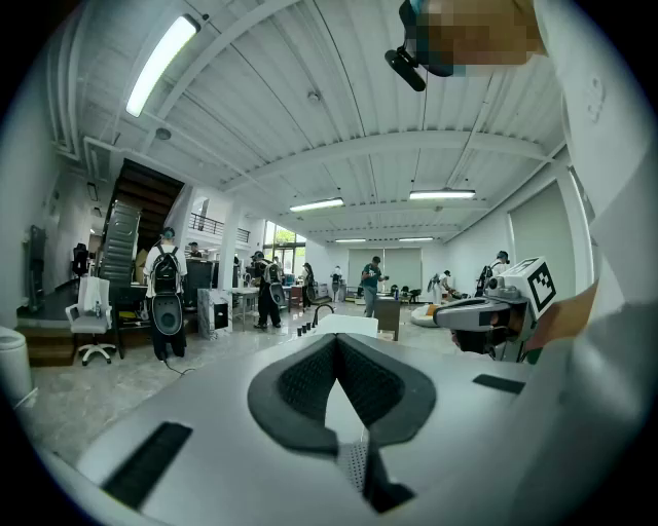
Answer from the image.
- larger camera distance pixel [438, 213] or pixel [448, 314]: pixel [438, 213]
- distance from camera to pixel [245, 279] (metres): 3.09
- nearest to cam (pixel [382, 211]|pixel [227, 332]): pixel [227, 332]
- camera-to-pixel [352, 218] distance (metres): 4.44
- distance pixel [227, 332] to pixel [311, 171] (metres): 3.18
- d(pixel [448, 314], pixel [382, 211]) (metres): 3.65
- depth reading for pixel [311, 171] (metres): 2.47
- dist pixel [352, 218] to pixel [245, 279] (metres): 3.26
